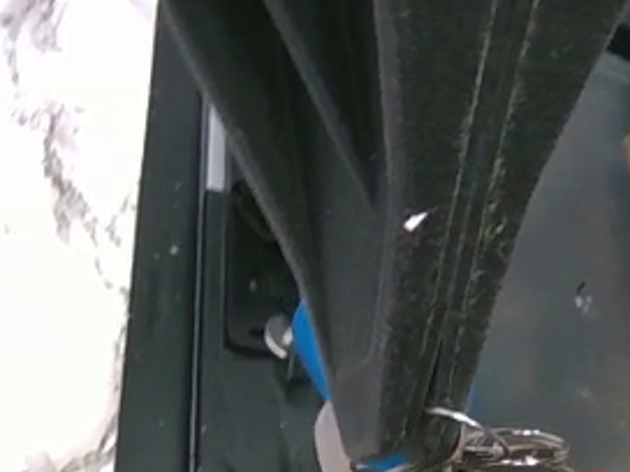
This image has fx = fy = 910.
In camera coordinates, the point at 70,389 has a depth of 44.5 centimetres.
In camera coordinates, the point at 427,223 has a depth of 10.4 centimetres.
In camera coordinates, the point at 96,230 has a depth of 50.9 centimetres.
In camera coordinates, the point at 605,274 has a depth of 64.5 centimetres.
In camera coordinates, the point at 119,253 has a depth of 50.5 centimetres.
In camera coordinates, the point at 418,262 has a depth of 10.5 centimetres.
